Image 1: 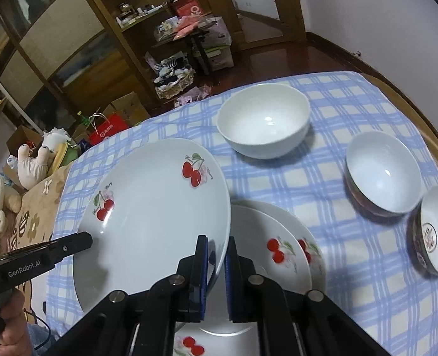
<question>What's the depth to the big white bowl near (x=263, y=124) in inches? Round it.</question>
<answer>around 12 inches</answer>
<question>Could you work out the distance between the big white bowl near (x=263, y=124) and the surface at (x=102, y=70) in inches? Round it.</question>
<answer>around 55 inches</answer>
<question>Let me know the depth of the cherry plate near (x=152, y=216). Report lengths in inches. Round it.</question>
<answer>around 7 inches</answer>
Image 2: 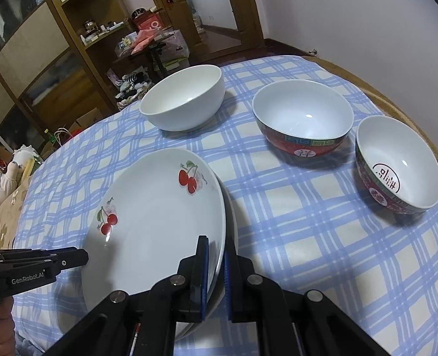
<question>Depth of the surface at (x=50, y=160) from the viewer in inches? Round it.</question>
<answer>around 17 inches</answer>
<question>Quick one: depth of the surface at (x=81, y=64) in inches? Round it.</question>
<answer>around 37 inches</answer>
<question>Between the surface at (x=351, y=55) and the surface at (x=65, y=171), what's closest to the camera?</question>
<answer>the surface at (x=65, y=171)</answer>
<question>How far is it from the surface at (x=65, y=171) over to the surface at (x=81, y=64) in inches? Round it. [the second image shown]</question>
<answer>around 45 inches</answer>
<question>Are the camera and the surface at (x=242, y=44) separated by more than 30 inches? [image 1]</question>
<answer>yes</answer>
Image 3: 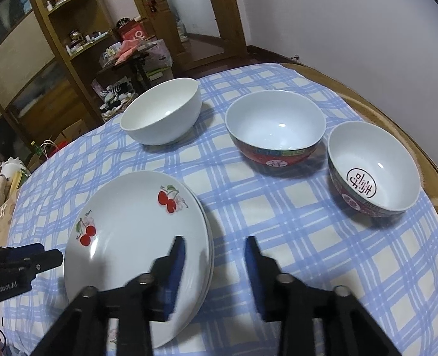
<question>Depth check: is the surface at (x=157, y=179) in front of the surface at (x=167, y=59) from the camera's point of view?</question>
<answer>yes</answer>
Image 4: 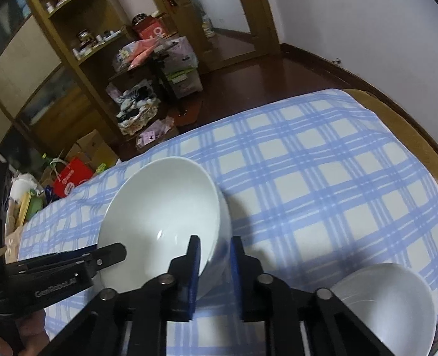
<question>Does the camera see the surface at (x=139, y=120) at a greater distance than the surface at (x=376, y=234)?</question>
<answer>yes</answer>
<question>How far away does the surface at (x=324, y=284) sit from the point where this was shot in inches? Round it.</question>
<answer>around 5 inches</answer>
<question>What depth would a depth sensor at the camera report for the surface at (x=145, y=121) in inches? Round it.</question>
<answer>around 43 inches</answer>
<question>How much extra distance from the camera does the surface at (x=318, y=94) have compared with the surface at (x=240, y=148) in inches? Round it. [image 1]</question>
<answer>around 3 inches</answer>
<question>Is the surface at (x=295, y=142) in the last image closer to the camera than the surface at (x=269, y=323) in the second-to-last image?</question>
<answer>no</answer>
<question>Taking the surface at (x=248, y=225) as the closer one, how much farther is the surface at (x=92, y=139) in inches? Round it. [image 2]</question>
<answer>around 9 inches</answer>
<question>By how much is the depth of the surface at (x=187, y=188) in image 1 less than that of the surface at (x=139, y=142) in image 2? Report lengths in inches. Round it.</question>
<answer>5 inches</answer>
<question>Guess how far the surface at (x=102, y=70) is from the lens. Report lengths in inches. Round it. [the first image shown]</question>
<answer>around 43 inches</answer>
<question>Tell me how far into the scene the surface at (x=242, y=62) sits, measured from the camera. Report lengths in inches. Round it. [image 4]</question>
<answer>around 64 inches</answer>
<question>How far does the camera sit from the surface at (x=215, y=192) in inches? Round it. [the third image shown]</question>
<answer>around 8 inches</answer>
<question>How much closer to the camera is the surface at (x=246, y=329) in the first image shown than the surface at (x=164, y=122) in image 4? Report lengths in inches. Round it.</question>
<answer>34 inches</answer>
